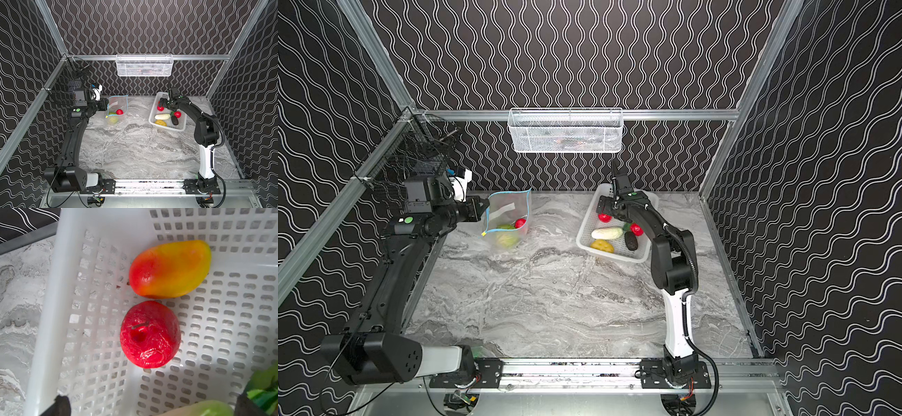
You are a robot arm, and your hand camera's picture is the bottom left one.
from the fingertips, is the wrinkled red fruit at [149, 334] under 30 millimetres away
No
